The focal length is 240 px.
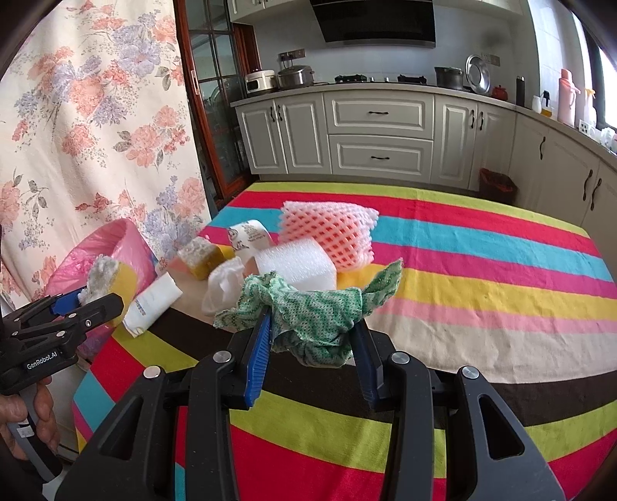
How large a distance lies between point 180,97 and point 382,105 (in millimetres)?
1252

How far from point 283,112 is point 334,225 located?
5.498 feet

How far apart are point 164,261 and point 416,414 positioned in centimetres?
65.3

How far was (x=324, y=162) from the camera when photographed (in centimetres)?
171.5

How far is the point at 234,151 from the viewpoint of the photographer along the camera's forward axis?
205.1 centimetres

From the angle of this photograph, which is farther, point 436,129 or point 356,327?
point 436,129

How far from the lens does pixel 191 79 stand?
4.178 ft

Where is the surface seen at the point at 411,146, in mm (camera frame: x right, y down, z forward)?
(682, -724, 1369)

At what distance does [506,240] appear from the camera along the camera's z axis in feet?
0.892

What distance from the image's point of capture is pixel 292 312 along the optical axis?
0.106 meters

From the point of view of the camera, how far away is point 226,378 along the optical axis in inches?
2.71

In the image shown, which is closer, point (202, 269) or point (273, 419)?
point (273, 419)

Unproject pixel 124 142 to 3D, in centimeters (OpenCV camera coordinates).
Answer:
(-44.4, -27.0, 39.4)

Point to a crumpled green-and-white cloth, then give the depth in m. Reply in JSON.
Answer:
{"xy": [312, 308], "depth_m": 0.105}

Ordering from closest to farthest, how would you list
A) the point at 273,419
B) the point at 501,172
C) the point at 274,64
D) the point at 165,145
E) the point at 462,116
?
1. the point at 273,419
2. the point at 165,145
3. the point at 462,116
4. the point at 501,172
5. the point at 274,64

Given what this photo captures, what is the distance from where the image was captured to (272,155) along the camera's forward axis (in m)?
1.831

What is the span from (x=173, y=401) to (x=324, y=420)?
0.460 feet

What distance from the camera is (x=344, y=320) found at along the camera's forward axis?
101 millimetres
